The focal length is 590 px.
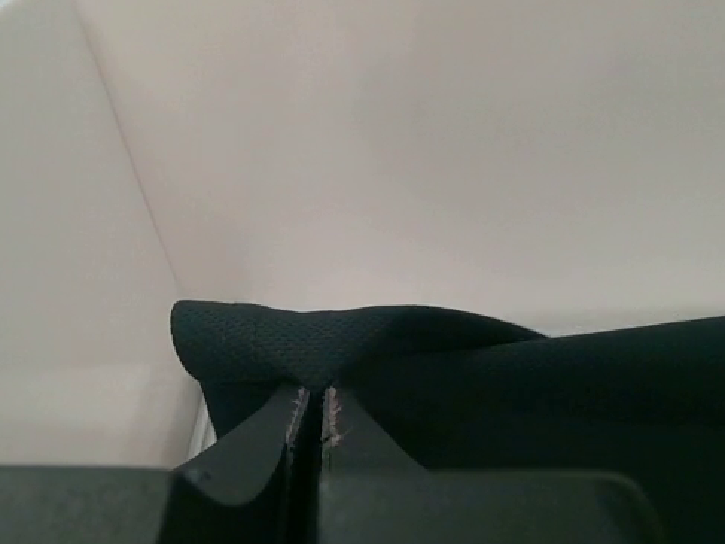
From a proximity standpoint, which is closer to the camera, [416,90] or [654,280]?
[416,90]

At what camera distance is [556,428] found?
0.540ft

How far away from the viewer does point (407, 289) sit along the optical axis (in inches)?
32.35

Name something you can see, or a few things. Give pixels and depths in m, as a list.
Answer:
- fabric (317, 345): 0.131 m

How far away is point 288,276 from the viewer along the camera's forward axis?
808 mm

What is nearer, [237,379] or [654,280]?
[237,379]

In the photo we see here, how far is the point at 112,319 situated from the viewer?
62.0 cm

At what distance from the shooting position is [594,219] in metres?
0.741

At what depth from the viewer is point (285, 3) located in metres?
0.581

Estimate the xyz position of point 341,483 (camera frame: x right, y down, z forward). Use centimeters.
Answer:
(-0.1, 1.2, 3.4)

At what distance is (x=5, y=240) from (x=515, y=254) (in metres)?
0.583

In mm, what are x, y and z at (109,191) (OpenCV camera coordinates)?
(-276, -87, 631)

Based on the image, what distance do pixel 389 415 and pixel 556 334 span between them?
778mm

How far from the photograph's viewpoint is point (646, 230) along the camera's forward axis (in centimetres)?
75.1

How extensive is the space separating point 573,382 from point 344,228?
0.610m

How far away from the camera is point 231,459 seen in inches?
3.13

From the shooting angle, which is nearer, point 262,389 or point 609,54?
point 262,389

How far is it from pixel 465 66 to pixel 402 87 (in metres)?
0.067
